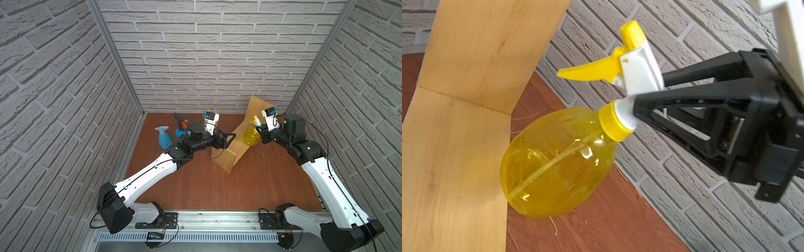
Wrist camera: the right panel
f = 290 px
Query: How far does the translucent yellow spray bottle at (559,162) lie from the point of view of this shot? No need to be exact.
Result: Roughly 0.25 m from the viewpoint.
Query: Depth estimate for point (538,26), please. No need to be exact.
Result: The camera is 0.40 m from point (538,26).
Query: Quick one: point (727,244) nearer the lens than point (414,162)? (Y/N)
Result: N
Query: Say the depth of point (491,220). No need to be exact.
Result: 0.37 m.
